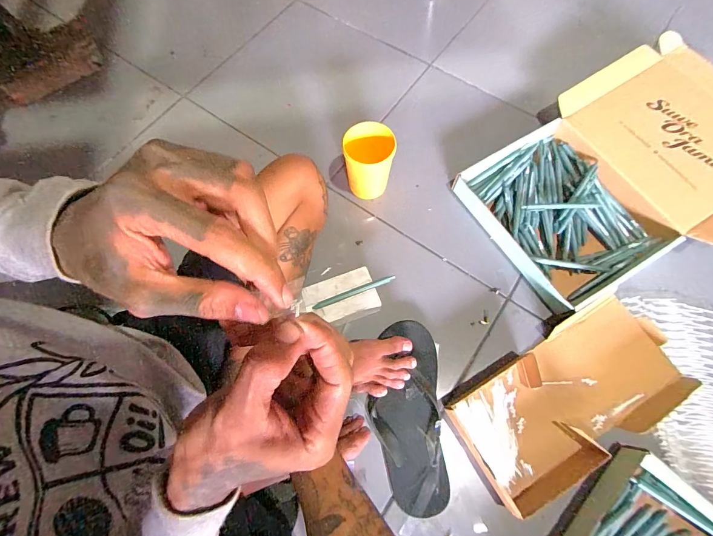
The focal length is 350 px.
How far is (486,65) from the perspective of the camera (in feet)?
2.55

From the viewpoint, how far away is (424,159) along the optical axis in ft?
2.31

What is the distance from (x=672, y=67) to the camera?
2.167 feet

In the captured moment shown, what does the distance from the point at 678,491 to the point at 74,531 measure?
27.40 inches

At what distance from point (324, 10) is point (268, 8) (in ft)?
0.46

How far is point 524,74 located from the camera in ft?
2.52

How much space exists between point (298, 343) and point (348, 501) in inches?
10.82

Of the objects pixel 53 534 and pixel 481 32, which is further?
pixel 481 32

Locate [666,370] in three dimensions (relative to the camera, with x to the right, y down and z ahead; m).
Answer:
(0.484, 0.159, 0.545)

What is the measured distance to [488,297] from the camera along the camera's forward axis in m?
0.61

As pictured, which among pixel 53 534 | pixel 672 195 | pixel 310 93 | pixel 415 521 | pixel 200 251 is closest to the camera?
pixel 200 251

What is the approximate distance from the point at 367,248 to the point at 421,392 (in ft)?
0.87

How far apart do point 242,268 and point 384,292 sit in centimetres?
46.5

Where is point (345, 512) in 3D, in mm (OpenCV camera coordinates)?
(-11, 252, 363)

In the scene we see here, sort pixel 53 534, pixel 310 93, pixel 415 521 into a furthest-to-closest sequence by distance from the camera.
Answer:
pixel 310 93 > pixel 415 521 > pixel 53 534

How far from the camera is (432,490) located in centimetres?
49.8

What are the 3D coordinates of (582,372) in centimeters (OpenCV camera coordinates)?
(36.3, 16.6, 55.9)

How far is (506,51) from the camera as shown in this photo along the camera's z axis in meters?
0.79

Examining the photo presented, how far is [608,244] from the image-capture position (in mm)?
614

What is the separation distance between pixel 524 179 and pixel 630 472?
48.2cm

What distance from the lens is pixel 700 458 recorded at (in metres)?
0.51

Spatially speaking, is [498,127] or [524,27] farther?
[524,27]

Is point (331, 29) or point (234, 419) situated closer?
point (234, 419)
